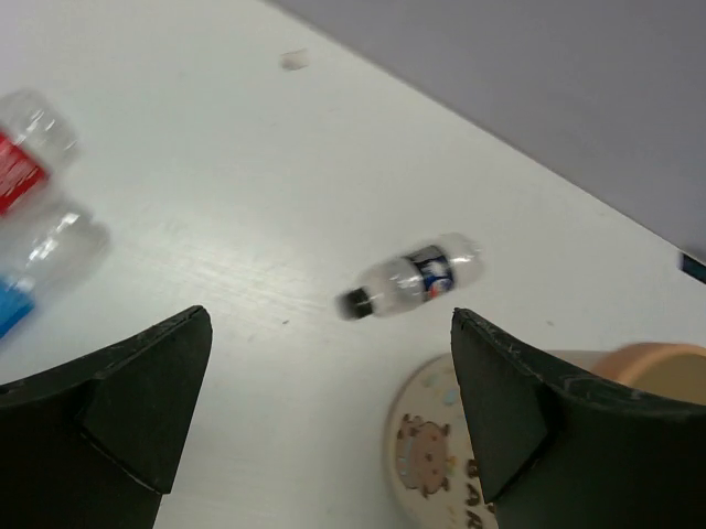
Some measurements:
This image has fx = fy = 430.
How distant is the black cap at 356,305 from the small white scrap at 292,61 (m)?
0.278

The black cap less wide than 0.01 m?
No.

